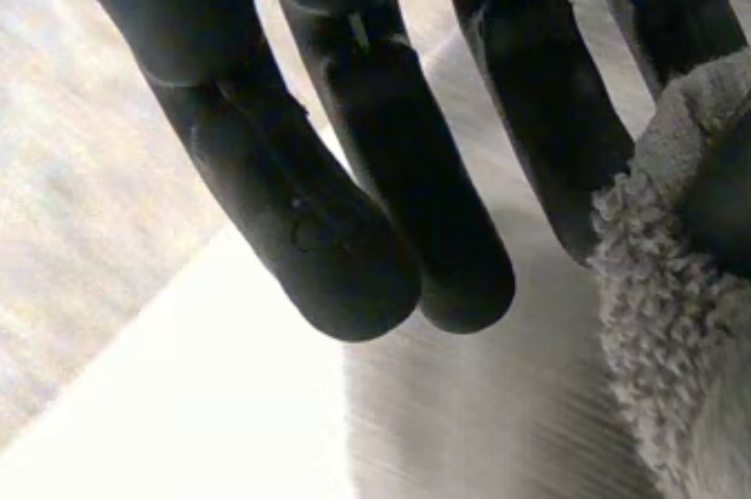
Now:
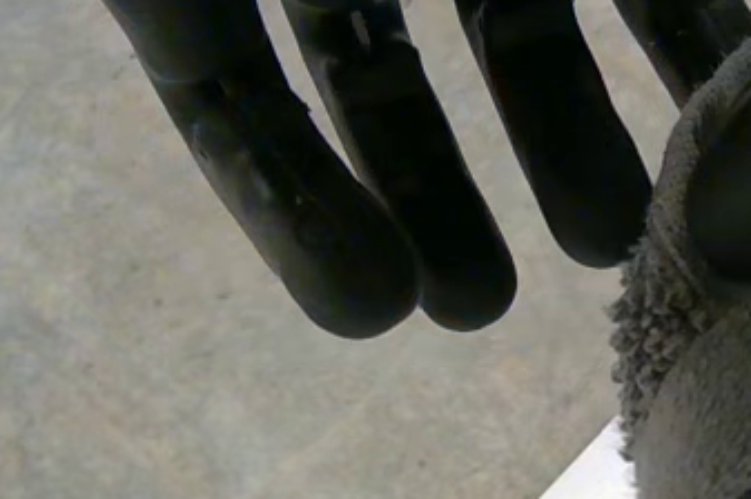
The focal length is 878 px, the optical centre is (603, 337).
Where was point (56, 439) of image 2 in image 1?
out of view
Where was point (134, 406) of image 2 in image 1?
out of view
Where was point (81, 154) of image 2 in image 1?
out of view
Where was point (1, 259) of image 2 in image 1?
out of view
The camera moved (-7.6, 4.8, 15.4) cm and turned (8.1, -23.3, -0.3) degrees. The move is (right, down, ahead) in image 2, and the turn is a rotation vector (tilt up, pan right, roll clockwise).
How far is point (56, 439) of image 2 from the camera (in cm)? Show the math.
Match in image 1: out of view, so can't triangulate
Depth ~ 49.7 cm
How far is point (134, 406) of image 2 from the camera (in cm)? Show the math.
Match in image 1: out of view, so can't triangulate
Depth ~ 50.2 cm
